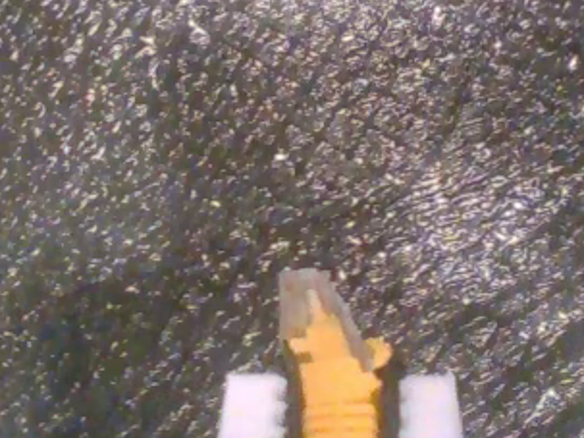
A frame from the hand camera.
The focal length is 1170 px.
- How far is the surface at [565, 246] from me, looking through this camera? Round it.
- Maybe 11 in.
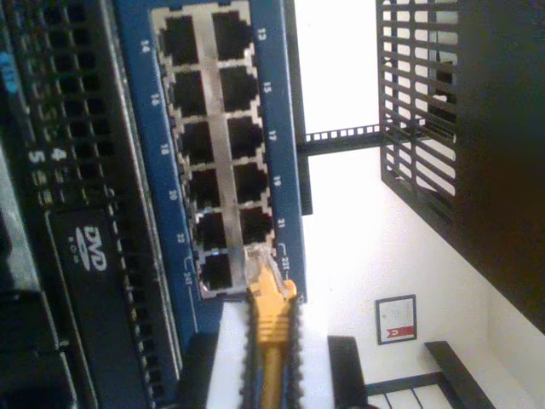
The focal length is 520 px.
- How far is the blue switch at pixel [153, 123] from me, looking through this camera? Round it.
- Maybe 6 in.
